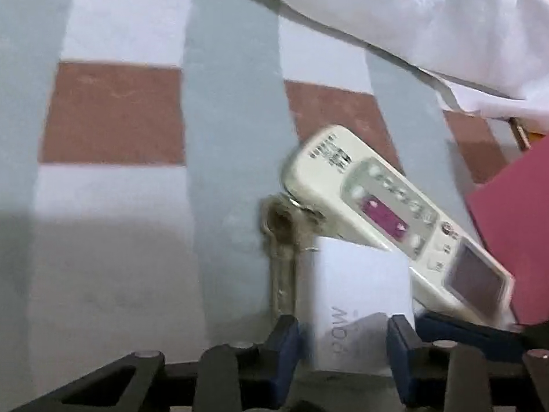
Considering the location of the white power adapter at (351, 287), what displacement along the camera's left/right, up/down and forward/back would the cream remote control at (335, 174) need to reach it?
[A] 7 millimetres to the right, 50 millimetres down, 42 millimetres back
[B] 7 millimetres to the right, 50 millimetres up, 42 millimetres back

A

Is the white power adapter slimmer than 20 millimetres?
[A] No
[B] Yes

A

